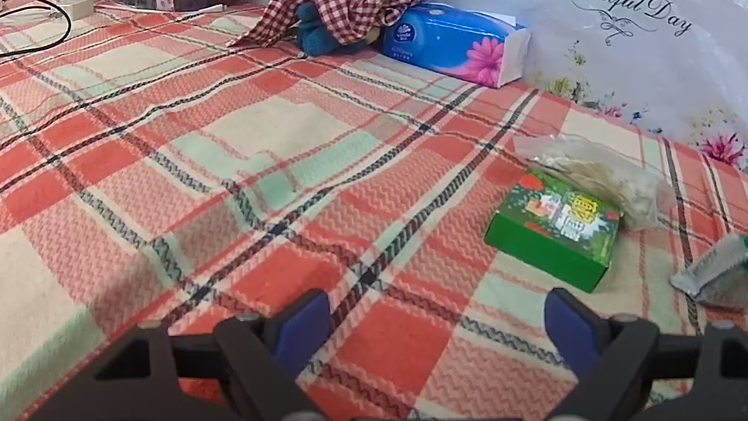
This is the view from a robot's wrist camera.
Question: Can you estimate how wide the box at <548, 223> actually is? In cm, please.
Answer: 5.9 centimeters

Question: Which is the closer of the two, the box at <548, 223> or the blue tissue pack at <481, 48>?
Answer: the box

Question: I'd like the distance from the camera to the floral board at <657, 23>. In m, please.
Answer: 0.419 meters

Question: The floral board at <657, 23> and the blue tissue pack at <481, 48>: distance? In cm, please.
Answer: 20.2 centimeters

